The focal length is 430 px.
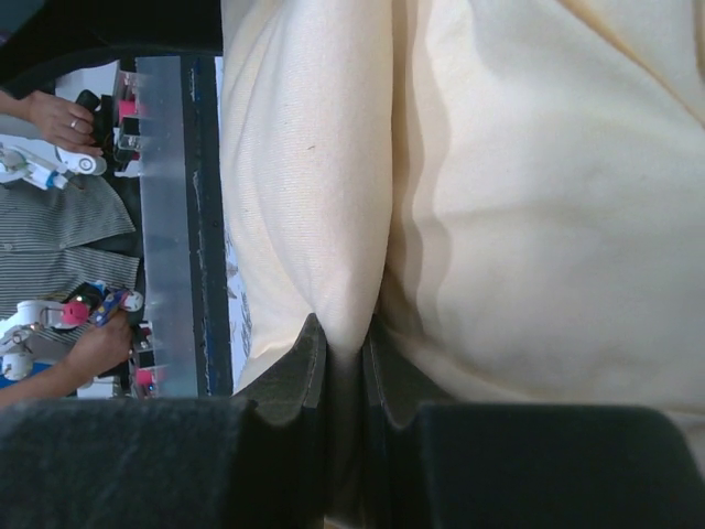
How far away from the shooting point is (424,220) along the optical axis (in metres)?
0.124

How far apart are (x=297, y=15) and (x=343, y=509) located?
0.138 m

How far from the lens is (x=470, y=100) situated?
0.109m

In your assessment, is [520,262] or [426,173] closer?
[520,262]

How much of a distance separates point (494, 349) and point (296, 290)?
0.202ft

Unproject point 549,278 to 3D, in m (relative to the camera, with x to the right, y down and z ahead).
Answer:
(0.043, 0.002, 0.095)

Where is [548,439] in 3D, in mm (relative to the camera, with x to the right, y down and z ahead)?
(15, 13, 32)

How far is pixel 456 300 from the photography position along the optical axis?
11.7 centimetres

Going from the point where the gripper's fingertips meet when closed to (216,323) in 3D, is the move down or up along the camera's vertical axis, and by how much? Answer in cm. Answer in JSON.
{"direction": "down", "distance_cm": 2.7}

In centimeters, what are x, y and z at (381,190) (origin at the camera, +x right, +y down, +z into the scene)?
(0.8, -2.2, 12.1)

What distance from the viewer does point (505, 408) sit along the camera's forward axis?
1.33 inches

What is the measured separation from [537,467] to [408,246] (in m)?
0.102

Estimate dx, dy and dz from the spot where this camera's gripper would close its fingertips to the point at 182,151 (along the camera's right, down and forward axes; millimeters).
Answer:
(-174, -140, 294)

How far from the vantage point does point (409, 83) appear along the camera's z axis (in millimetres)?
124

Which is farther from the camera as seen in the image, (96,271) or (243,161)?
(96,271)

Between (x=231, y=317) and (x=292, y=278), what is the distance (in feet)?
0.680

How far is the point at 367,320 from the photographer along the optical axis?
120 mm

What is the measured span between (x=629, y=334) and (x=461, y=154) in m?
0.058

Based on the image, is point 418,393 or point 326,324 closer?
point 418,393

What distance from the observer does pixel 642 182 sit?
0.260 ft

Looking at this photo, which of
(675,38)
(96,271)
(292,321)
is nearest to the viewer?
(675,38)

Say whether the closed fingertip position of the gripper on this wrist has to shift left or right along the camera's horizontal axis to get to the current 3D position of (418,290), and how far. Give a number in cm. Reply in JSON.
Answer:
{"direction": "right", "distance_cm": 2.1}

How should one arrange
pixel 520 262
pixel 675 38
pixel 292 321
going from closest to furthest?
pixel 675 38 < pixel 520 262 < pixel 292 321

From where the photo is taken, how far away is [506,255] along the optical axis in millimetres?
103

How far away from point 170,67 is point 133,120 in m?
0.338

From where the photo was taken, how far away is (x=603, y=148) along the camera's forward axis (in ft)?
0.276

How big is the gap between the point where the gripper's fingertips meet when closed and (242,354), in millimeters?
181
